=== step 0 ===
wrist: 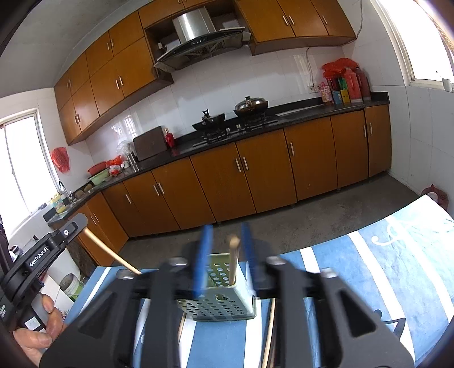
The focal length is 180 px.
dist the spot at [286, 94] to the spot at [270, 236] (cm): 141
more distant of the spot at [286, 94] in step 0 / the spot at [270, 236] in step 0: spot at [286, 94] in step 0
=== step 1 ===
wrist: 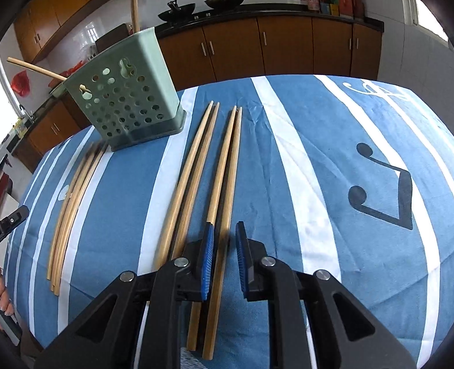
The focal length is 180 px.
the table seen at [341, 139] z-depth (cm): 17
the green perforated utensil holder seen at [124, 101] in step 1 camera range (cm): 18
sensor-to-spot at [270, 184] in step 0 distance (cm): 141
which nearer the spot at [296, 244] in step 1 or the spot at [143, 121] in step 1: spot at [296, 244] in step 1
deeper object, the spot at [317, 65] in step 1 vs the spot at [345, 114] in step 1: spot at [317, 65] in step 1
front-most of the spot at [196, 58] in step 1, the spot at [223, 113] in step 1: spot at [223, 113] in step 1
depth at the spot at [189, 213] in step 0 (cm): 158
